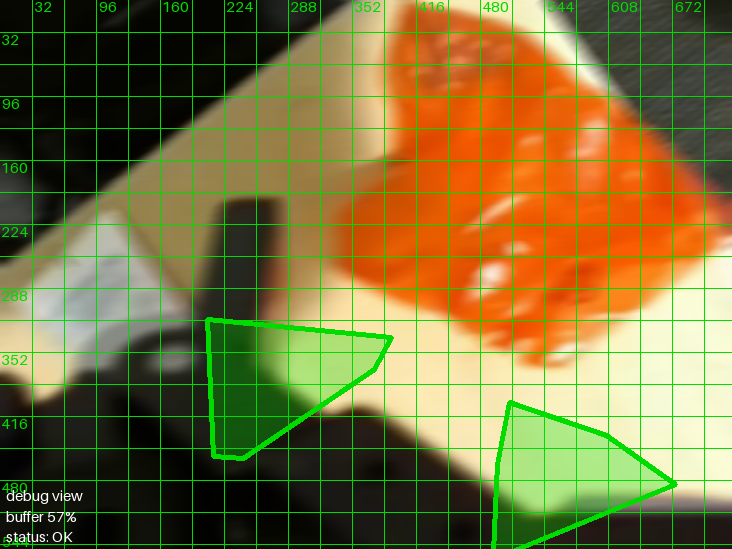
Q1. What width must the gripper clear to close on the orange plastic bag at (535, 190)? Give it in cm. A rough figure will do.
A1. 12 centimetres

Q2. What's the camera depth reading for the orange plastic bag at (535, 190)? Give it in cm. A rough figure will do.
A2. 42 centimetres

